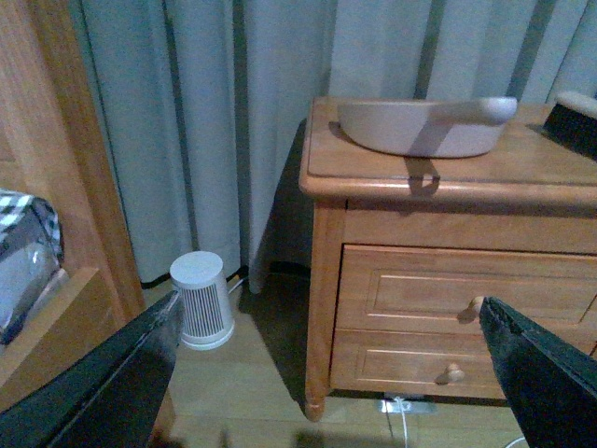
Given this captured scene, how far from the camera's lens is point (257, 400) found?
2.355ft

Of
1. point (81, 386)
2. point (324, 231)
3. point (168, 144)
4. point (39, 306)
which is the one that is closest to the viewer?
point (81, 386)

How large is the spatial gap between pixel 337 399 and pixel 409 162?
19.26 inches

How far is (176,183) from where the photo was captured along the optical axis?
0.877 m

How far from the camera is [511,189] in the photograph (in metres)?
0.402

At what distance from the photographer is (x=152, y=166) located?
32.62 inches

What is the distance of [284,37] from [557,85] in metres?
0.516

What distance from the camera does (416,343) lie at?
54.9 cm

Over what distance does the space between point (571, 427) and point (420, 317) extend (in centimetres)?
47.2

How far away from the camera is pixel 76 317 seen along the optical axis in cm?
38.1

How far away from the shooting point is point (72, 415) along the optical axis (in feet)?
0.204

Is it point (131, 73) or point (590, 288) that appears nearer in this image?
point (590, 288)

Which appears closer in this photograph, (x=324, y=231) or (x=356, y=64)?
(x=324, y=231)

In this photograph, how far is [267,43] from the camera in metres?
0.642

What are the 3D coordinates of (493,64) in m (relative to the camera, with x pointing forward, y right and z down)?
(0.690, 0.367, -0.307)

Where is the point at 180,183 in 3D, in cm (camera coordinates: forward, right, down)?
(87.9, -27.7, -10.8)

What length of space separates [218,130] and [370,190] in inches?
18.24

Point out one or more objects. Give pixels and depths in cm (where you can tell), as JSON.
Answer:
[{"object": "white ribbed cylinder", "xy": [202, 299], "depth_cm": 77.5}, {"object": "dustpan", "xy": [420, 126], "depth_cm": 42.8}, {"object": "black-and-white checked pillow", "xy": [12, 206]}]
